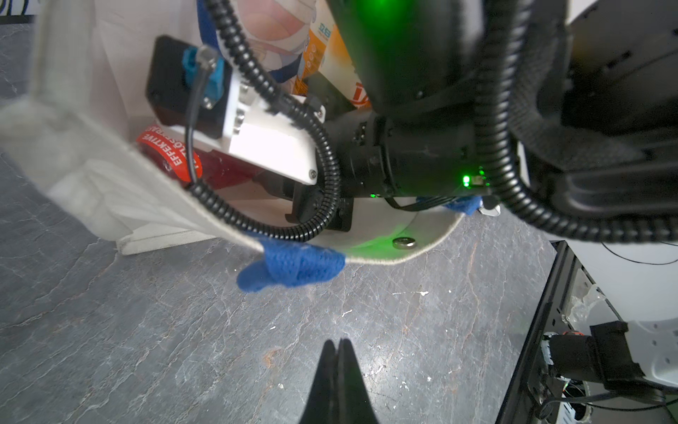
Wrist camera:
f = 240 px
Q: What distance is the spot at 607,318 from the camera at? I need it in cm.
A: Maybe 55 cm.
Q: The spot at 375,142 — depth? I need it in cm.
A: I'd say 12 cm.
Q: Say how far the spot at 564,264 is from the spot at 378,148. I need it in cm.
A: About 69 cm apart.
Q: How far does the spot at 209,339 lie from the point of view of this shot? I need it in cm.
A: I'd say 23 cm.
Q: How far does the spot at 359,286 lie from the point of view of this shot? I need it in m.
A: About 0.32 m from the camera.
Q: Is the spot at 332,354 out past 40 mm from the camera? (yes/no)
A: Yes.
